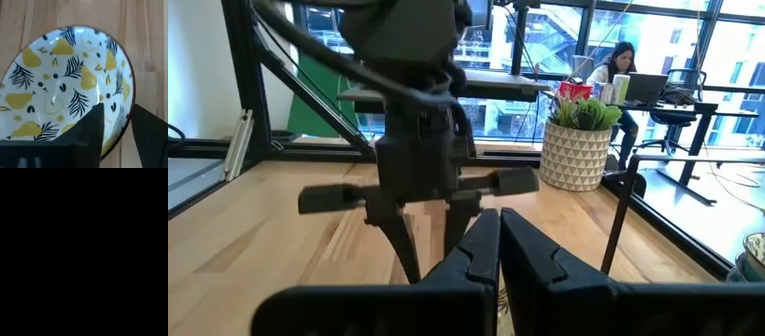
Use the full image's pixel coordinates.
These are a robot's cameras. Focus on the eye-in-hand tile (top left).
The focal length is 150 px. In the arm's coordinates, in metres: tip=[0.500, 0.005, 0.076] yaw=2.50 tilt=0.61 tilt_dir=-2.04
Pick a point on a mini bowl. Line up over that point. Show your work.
Mini bowl: pixel (63, 88)
Going straight down, the gripper lands at: (120, 111)
Gap right in the image ≈ -0.048 m
Gap up in the image ≈ 0.020 m
Image right, in the arm's axes = (cos(yaw), sin(yaw)) = (cos(2.50), sin(2.50)) = (-0.801, 0.598)
Image up, in the arm's axes = (-sin(yaw), cos(yaw)) = (-0.598, -0.801)
Move = gap right * image right + gap up * image up = -0.048 * (-0.801, 0.598) + 0.020 * (-0.598, -0.801) = (0.026, -0.045) m
Target = tip + move = (0.500, 0.005) + (0.026, -0.045) = (0.526, -0.040) m
Length of the move = sqrt(0.026^2 + (-0.045)^2) = 0.052 m
Lined up before moving (within 0.02 m)? 0.052 >= 0.02, so no
